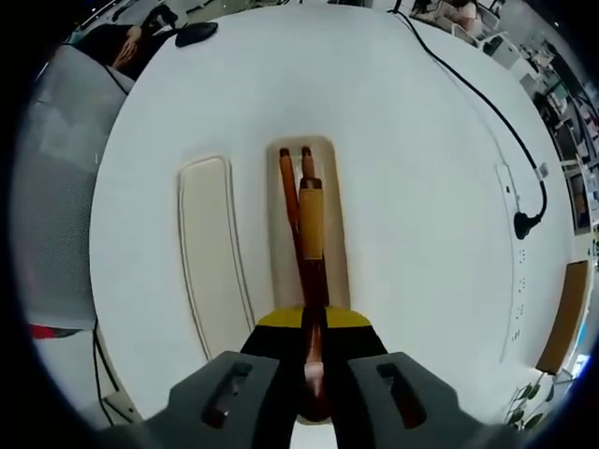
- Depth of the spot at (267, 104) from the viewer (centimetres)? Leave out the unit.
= 17.4
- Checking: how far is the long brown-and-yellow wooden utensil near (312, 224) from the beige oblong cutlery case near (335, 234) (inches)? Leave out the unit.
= 1.2
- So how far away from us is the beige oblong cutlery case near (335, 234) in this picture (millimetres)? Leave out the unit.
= 150
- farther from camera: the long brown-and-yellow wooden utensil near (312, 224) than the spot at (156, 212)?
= no
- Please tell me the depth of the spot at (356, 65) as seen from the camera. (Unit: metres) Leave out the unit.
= 0.191
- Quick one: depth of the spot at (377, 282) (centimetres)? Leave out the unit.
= 14.4
